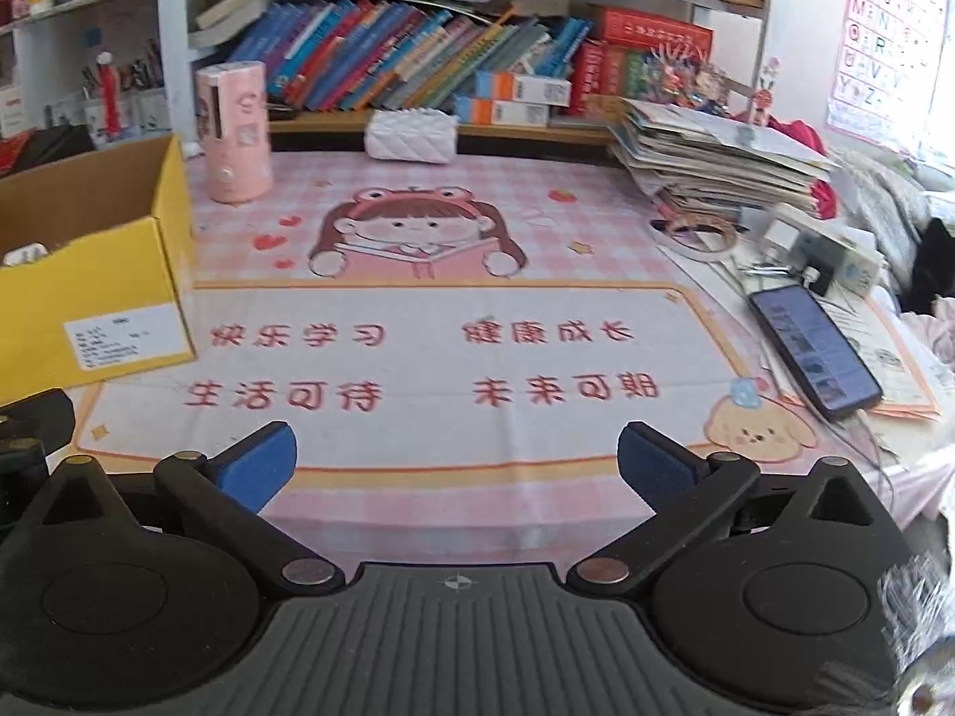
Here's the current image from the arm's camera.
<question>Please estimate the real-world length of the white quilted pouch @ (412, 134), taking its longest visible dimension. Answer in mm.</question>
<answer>125 millimeters.</answer>
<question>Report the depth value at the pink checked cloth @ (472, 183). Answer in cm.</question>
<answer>63.2 centimeters.</answer>
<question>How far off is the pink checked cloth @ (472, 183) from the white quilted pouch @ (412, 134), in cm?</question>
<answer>10.9 centimeters.</answer>
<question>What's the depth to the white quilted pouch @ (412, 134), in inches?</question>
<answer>25.4 inches.</answer>
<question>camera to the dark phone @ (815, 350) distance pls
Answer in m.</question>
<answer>0.358 meters.</answer>
